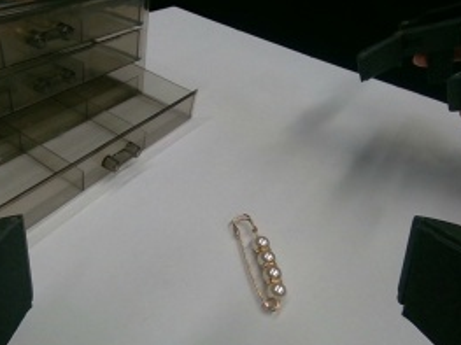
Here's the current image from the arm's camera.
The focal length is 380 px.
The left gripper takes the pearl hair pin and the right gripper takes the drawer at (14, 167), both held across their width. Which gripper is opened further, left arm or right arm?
right arm
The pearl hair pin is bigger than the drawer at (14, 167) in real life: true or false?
false
